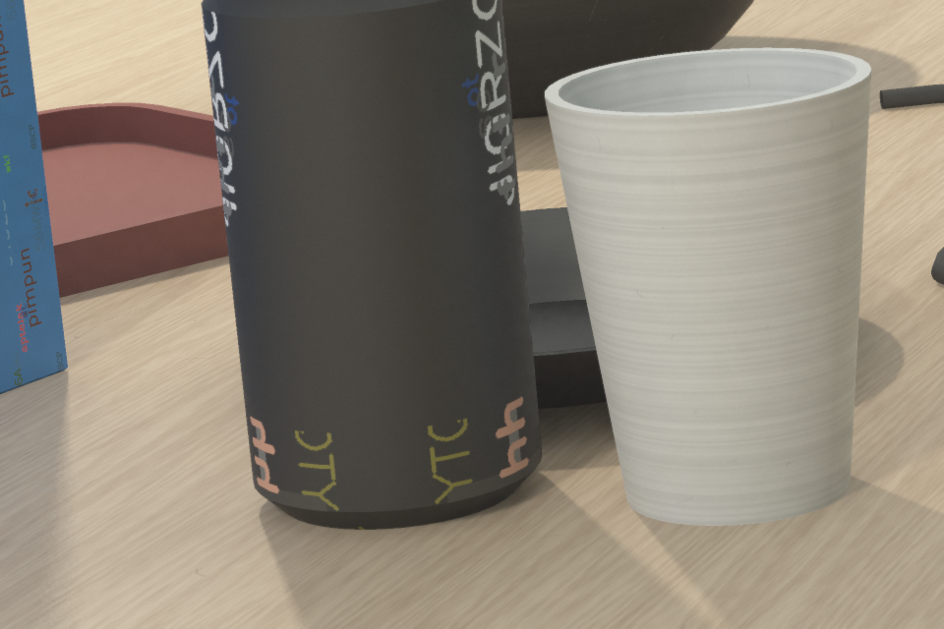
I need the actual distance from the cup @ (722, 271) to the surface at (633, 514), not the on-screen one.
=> approximately 65 millimeters
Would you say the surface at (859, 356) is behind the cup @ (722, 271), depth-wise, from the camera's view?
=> yes
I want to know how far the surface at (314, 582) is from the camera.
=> approximately 805 millimeters
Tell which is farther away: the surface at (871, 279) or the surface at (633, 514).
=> the surface at (871, 279)
